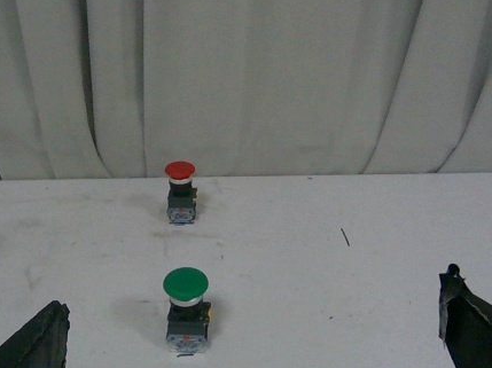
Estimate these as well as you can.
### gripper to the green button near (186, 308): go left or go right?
left

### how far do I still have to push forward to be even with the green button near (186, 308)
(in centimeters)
21.0

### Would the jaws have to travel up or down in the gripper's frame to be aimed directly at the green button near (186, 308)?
down

